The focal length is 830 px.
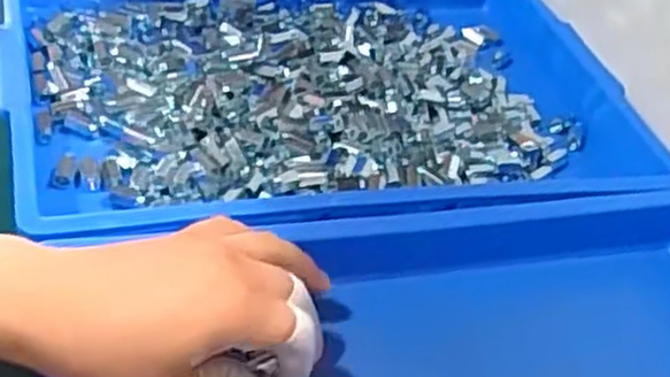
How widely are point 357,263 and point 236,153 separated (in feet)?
0.35

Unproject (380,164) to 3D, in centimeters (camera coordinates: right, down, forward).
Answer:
(2.9, -1.5, 54.4)

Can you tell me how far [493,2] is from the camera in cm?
74.3

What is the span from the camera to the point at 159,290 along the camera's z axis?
339 millimetres

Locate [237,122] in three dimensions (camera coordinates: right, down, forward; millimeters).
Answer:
(-64, -42, 535)

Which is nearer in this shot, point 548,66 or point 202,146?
point 202,146

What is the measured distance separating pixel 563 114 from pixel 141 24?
12.89 inches

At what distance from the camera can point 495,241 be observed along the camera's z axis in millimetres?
504

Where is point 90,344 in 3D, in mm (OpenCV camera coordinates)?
(-99, 63, 324)

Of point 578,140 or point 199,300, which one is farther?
point 578,140

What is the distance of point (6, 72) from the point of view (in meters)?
0.50

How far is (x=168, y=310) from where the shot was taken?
33.4cm

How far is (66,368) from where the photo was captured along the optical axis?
327 millimetres

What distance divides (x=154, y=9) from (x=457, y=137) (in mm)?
250

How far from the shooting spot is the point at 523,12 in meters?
0.71

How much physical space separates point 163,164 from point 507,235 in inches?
8.38

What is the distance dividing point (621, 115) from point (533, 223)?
164 mm

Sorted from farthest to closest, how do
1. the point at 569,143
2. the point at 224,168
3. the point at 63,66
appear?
the point at 569,143 > the point at 63,66 > the point at 224,168

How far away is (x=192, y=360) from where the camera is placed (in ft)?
1.12

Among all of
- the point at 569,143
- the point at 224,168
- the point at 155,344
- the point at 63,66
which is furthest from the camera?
the point at 569,143

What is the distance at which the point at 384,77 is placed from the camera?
62.3cm

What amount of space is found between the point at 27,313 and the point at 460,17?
0.52 m

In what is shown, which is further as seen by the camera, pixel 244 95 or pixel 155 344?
pixel 244 95
